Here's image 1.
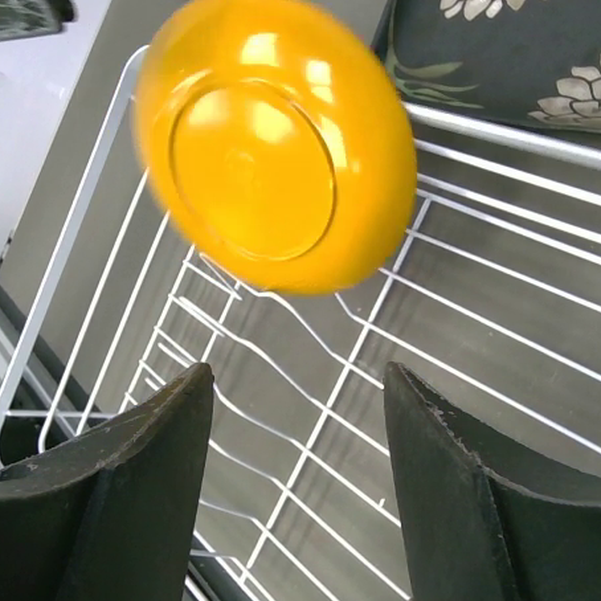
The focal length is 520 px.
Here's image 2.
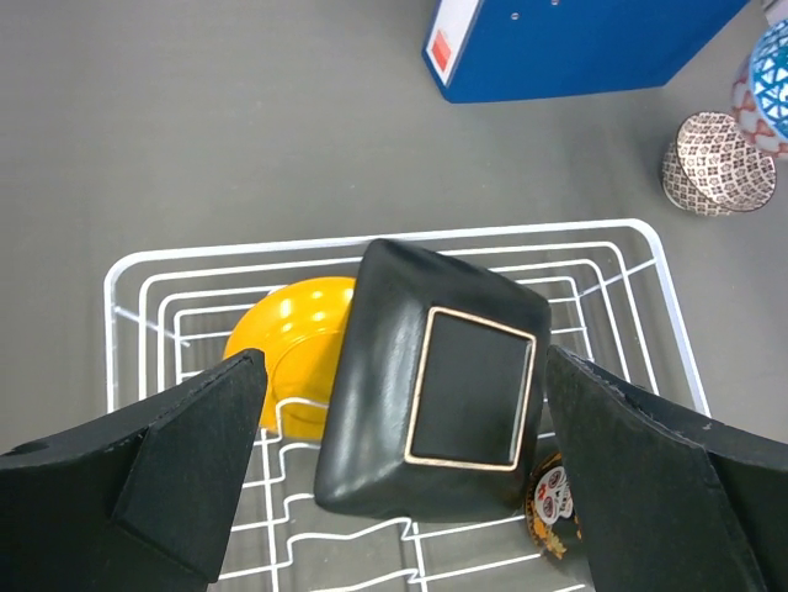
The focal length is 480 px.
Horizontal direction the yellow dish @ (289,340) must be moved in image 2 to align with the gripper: right.
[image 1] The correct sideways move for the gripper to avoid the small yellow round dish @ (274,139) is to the right.
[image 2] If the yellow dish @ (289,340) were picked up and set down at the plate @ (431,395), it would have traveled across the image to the right.
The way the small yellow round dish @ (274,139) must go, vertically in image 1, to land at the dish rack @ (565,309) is down.
